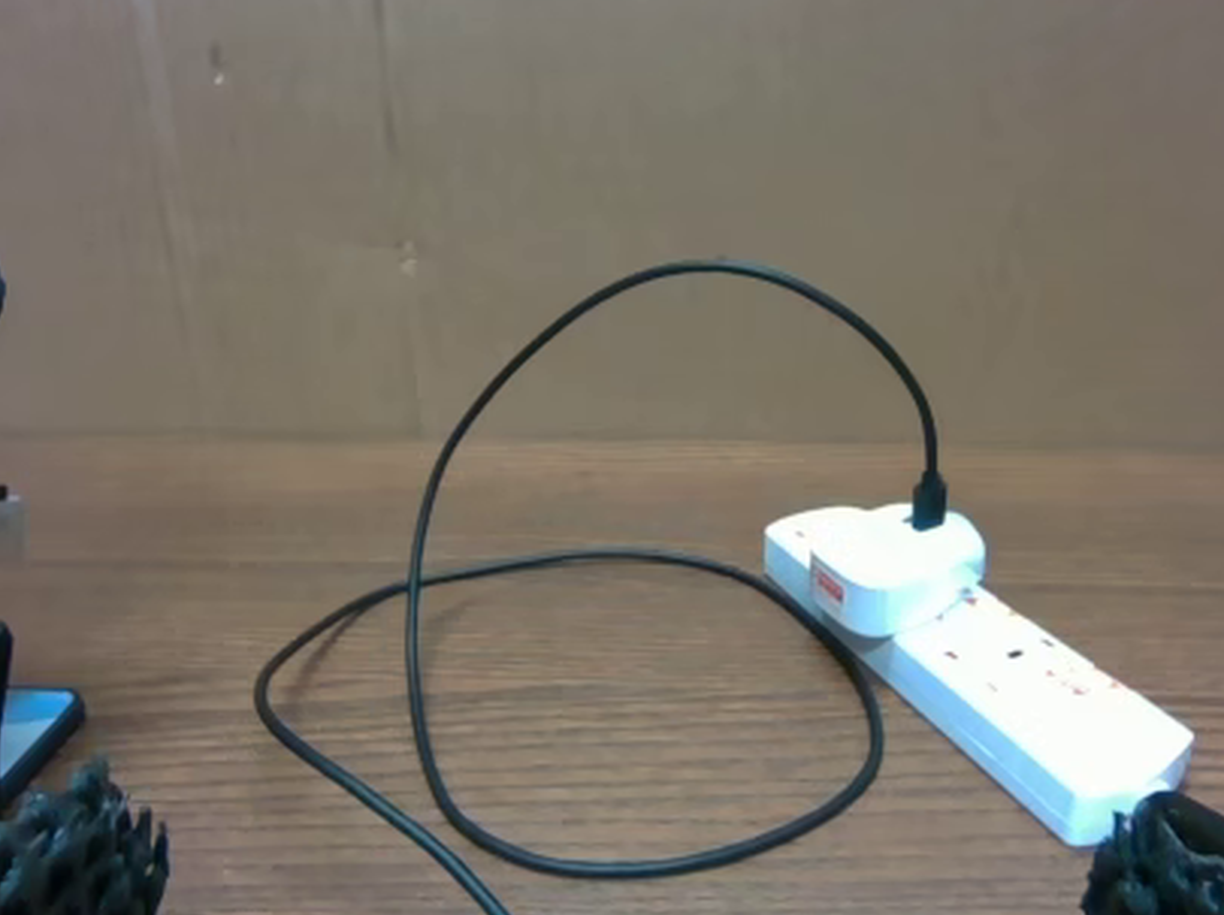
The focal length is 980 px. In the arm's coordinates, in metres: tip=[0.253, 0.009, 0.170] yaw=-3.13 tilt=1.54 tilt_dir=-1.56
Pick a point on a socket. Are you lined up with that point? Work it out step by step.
Socket: pixel (992, 659)
Where the gripper would land, going straight down: below the image
Error right in the image ≈ 0.130 m
Error up in the image ≈ 0.240 m
Image right, in the arm's axes = (cos(yaw), sin(yaw)) = (cos(-3.13), sin(-3.13)) = (-1.000, -0.012)
Image up, in the arm's axes = (-sin(yaw), cos(yaw)) = (0.012, -1.000)
Move = error right × image right + error up × image up = 0.130 × (-1.000, -0.012) + 0.240 × (0.012, -1.000) = (-0.127, -0.242) m
Target = tip + move = (0.253, 0.009) + (-0.127, -0.242) = (0.126, -0.233) m
Distance to move = √((-0.127)² + (-0.242)²) = 0.273 m
Lined up (within 0.02 m)? 0.273 ≥ 0.02, so no
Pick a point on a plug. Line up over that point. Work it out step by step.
Plug: pixel (877, 563)
Where the gripper would land, going straight down: below the image
Error right in the image ≈ 0.088 m
Error up in the image ≈ 0.269 m
Image right, in the arm's axes = (cos(yaw), sin(yaw)) = (cos(-3.13), sin(-3.13)) = (-1.000, -0.012)
Image up, in the arm's axes = (-sin(yaw), cos(yaw)) = (0.012, -1.000)
Move = error right × image right + error up × image up = 0.088 × (-1.000, -0.012) + 0.269 × (0.012, -1.000) = (-0.085, -0.270) m
Target = tip + move = (0.253, 0.009) + (-0.085, -0.270) = (0.168, -0.261) m
Distance to move = √((-0.085)² + (-0.270)²) = 0.283 m
Lined up before moving (within 0.02 m)? 0.283 ≥ 0.02, so no
